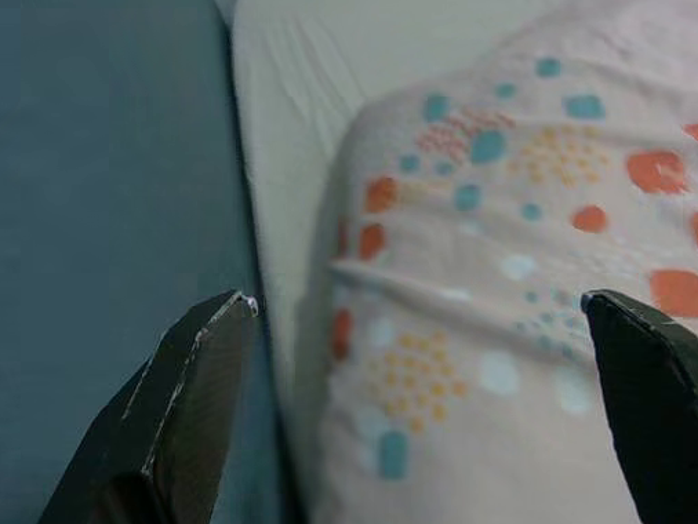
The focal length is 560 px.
Query: In this picture, how far from the camera is the spot at pixel [517, 166]?
Result: About 34.6 cm.
Query: depth of the spot at pixel [265, 350]
Result: About 47.4 cm.
Query: Which of these two is further from the camera: the spot at pixel [364, 173], the spot at pixel [342, 319]?
Result: The spot at pixel [364, 173].
Query: Depth of the spot at pixel [546, 54] from the viewer?
Result: About 39.3 cm.
Query: Camera distance of the spot at pixel [124, 75]?
Result: About 36.0 cm.
Query: What is the direct line distance between the spot at pixel [265, 350] and the spot at pixel [167, 150]?
Result: About 17.8 cm.
Query: What's the depth to the spot at pixel [167, 150]?
Result: About 40.3 cm.
